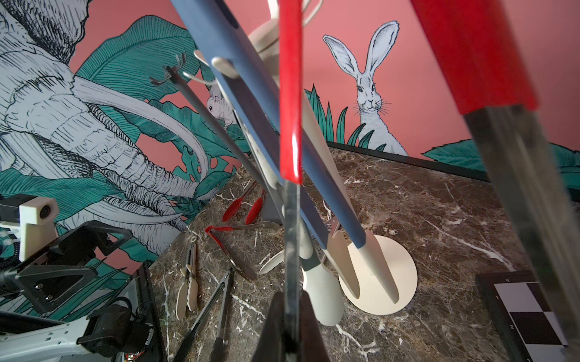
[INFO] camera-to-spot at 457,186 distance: 413 mm
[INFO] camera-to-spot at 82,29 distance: 536 mm
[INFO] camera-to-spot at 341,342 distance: 354 mm
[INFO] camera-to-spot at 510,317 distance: 261 mm
